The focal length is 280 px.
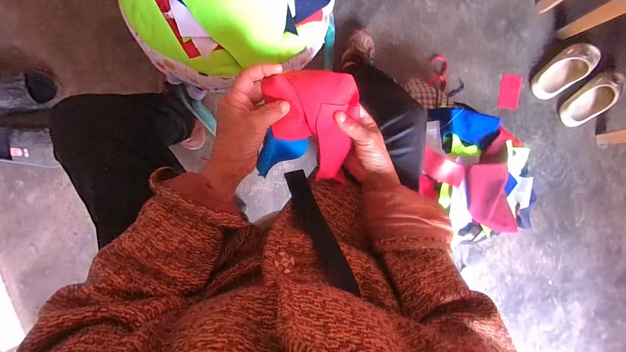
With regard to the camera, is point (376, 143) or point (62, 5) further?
point (62, 5)

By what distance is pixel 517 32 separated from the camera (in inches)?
33.10

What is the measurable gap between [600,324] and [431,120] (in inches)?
33.21

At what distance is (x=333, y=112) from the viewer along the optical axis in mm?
379

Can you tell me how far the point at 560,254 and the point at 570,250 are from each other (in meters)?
0.03

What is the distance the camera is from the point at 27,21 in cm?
76.6

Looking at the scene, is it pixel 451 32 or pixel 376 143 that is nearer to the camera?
pixel 376 143

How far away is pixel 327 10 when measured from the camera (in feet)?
1.32

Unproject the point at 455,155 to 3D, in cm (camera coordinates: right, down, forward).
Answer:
(30.8, -4.5, 60.8)

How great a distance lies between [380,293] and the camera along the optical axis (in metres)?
0.33

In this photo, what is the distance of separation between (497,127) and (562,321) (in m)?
0.69

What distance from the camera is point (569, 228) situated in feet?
2.79

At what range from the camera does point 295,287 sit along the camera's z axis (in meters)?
0.24

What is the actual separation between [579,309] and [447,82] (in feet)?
2.59

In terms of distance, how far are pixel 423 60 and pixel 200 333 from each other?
0.88m

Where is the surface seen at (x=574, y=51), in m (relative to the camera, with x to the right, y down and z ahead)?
(0.758, -0.361, 0.813)

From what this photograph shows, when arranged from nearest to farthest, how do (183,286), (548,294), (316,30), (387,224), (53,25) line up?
1. (183,286)
2. (387,224)
3. (316,30)
4. (53,25)
5. (548,294)

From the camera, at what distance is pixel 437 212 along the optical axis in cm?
39.0

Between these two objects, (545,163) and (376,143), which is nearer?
(376,143)

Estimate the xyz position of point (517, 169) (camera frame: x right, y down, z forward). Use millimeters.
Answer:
(478, -14, 656)

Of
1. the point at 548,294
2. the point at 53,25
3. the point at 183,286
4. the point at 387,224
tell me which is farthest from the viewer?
the point at 548,294

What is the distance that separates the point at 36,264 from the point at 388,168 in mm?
956

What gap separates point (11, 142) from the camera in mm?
689
